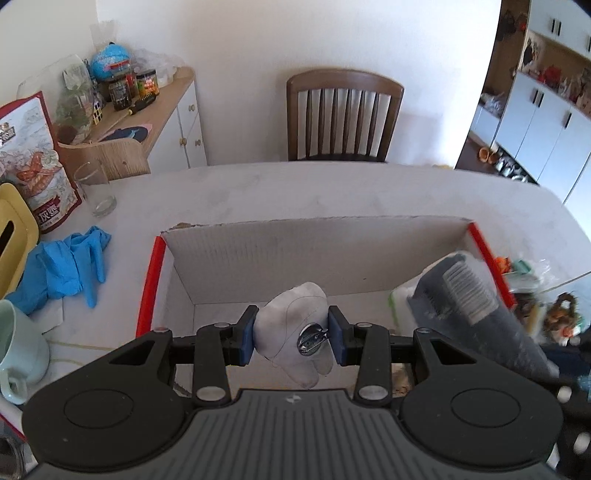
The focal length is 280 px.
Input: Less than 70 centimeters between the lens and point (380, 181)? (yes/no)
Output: Yes.
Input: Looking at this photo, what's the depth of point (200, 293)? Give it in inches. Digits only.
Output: 10.3
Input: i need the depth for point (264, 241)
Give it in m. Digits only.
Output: 0.223
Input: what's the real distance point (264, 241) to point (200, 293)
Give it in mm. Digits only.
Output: 94
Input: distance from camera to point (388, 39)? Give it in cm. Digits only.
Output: 79.8
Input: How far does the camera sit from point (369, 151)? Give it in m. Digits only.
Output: 1.094
